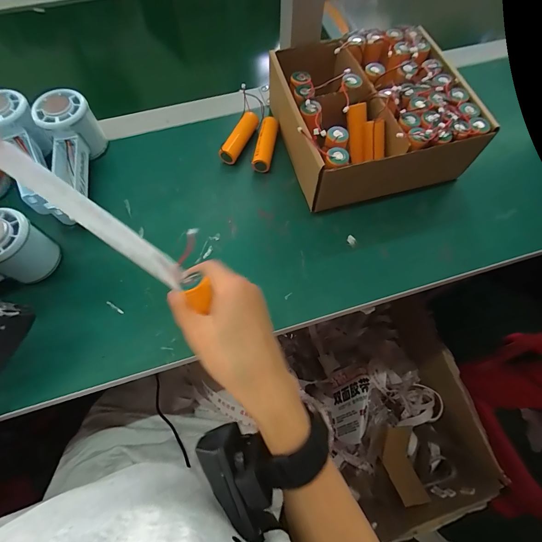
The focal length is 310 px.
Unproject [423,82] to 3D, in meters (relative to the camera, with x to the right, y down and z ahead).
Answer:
(0.164, -0.204, 0.330)

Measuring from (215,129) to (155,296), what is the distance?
0.24 metres

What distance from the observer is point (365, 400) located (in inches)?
25.71

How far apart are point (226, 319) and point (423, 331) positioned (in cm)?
73.9

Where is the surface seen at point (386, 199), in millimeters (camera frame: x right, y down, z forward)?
(136, -83, 359)

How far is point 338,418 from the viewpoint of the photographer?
690mm

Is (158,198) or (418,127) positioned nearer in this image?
(418,127)

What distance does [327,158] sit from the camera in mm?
295

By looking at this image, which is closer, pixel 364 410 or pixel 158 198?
pixel 158 198

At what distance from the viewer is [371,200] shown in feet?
1.18

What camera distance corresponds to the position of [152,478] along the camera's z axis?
25.1cm

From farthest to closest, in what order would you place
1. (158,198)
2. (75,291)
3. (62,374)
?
(158,198)
(75,291)
(62,374)

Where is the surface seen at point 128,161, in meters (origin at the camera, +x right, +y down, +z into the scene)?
(-0.183, -0.141, 0.392)

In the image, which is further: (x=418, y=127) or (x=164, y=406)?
(x=164, y=406)

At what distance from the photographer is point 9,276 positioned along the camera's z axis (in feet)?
1.01

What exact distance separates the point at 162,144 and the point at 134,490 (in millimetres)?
373

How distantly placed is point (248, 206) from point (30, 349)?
262 millimetres

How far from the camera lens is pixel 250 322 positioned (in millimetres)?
208

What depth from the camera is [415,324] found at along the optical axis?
0.81 meters

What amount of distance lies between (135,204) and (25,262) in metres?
0.12

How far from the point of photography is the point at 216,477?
0.21m

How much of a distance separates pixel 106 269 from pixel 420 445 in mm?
782

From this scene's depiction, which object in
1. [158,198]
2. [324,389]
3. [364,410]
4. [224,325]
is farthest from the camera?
[324,389]
